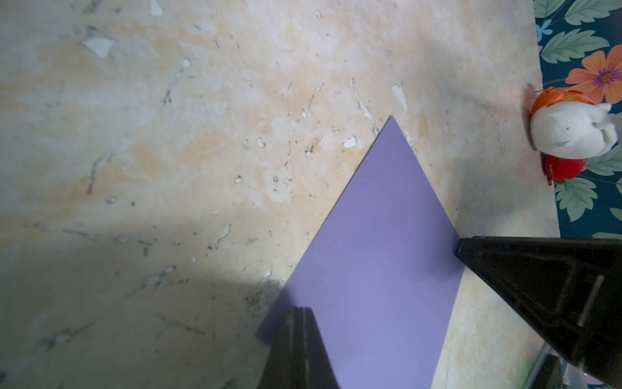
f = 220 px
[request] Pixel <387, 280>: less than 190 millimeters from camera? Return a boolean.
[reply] True
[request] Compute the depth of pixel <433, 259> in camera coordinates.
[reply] 159 millimeters.
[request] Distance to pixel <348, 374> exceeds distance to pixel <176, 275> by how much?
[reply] 33 millimeters.
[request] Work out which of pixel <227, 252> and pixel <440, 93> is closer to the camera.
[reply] Pixel <227, 252>.
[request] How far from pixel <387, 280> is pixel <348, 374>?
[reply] 51 millimeters.
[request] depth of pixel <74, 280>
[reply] 64 millimeters.
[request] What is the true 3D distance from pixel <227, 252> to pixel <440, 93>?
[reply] 202 millimeters.
